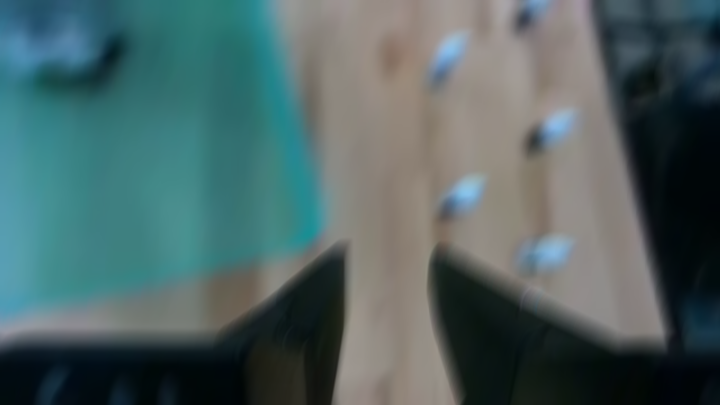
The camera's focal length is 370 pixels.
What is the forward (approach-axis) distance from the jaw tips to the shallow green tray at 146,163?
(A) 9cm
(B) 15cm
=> B
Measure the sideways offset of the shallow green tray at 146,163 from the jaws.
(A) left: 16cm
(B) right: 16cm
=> A
